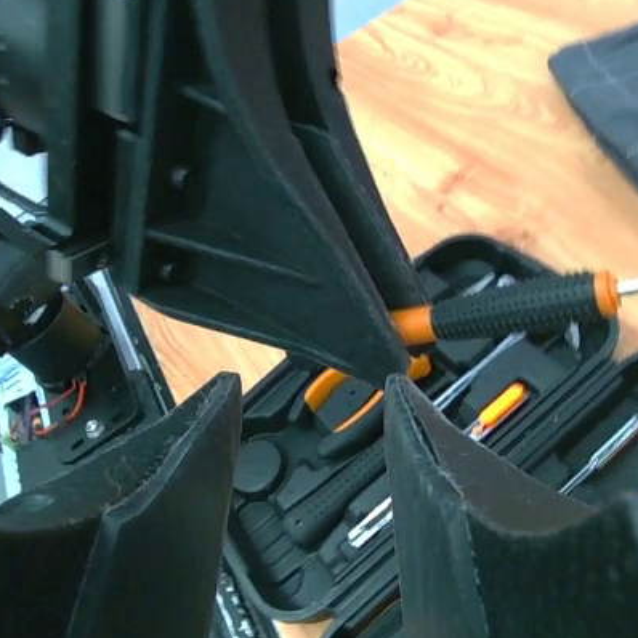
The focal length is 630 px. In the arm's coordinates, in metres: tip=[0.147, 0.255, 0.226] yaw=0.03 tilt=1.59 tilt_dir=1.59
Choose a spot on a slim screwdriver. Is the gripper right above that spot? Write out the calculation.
Slim screwdriver: at (541, 303)
Spot straight below the gripper: (472, 627)
Error right in the picture ≈ 0.056 m
Error up in the picture ≈ 0.014 m
Picture right, in the arm's axes = (cos(yaw), sin(yaw)) = (cos(0.03), sin(0.03)) = (1.000, 0.030)
Picture up, in the arm's axes = (-sin(yaw), cos(yaw)) = (-0.030, 1.000)
Move = error right · picture right + error up · picture up = 0.056 · (1.000, 0.030) + 0.014 · (-0.030, 1.000) = (0.056, 0.016) m
Goal = tip + move = (0.147, 0.255) + (0.056, 0.016) = (0.203, 0.271) m
Length of the move = √(0.056² + 0.016²) = 0.058 m
Lined up (within 0.02 m)? 0.058 ≥ 0.02, so no
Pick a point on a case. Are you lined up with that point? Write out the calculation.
Case: at (584, 393)
Spot straight below the gripper: (472, 627)
Error right in the picture ≈ 0.079 m
Error up in the picture ≈ 0.098 m
Picture right, in the arm's axes = (cos(yaw), sin(yaw)) = (cos(0.03), sin(0.03)) = (1.000, 0.030)
Picture up, in the arm's axes = (-sin(yaw), cos(yaw)) = (-0.030, 1.000)
Move = error right · picture right + error up · picture up = 0.079 · (1.000, 0.030) + 0.098 · (-0.030, 1.000) = (0.076, 0.100) m
Goal = tip + move = (0.147, 0.255) + (0.076, 0.100) = (0.223, 0.355) m
Length of the move = √(0.076² + 0.100²) = 0.126 m
Lined up (within 0.02 m)? 0.126 ≥ 0.02, so no
